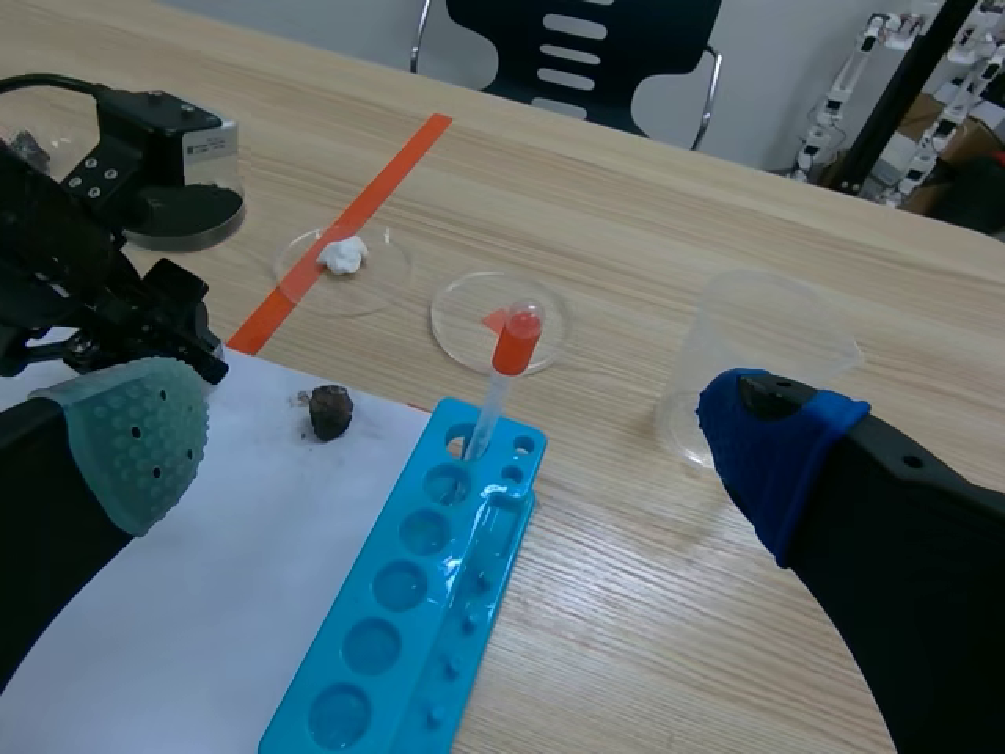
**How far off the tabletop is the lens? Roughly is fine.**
11 inches.

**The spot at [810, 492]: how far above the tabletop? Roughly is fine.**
8 inches.

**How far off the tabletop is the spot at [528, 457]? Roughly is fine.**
3 inches.

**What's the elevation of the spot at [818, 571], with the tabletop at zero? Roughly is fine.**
8 inches.

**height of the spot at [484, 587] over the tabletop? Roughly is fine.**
2 inches.

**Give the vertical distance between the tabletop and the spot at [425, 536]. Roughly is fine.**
3 inches.

